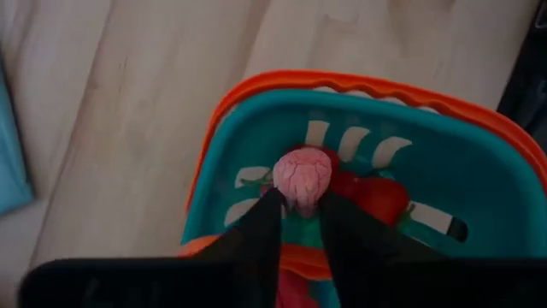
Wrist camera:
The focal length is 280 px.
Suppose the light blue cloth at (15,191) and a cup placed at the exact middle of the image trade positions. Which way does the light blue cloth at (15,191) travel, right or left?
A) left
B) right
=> B
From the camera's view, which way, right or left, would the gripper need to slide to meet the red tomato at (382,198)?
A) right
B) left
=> A
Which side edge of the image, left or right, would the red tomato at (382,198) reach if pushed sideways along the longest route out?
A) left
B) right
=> A
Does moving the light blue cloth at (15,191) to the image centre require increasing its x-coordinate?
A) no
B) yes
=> B
